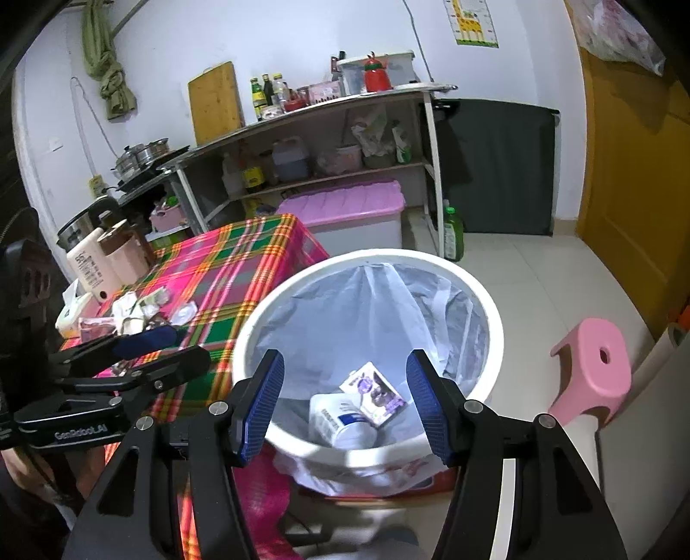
Can you estimate how far the green bottle seen at [453, 232] is from the red kettle seen at [376, 75] in mm?
659
Can you estimate how far the pink-lidded storage box seen at [345, 206] is from the wooden cutting board seen at [215, 101] in mm?
945
Can you estimate how far the pale tiled floor seen at [538, 275] is from the dark cabinet seen at [495, 163] in mm?
530
Can you estimate how far the surface at [159, 191] is from the surface at [133, 384] in mm?
1360
Can you estimate how far the surface at [235, 448] is from the surface at [226, 424] in mm?
10
Can you estimate how far the surface at [187, 427] is from the surface at [561, 348] in mm?
910
Depth reading at the dark cabinet seen at [495, 163] in mm?
955
Check: the pale tiled floor seen at [538, 275] nearer than 1700 mm to camera?
Yep
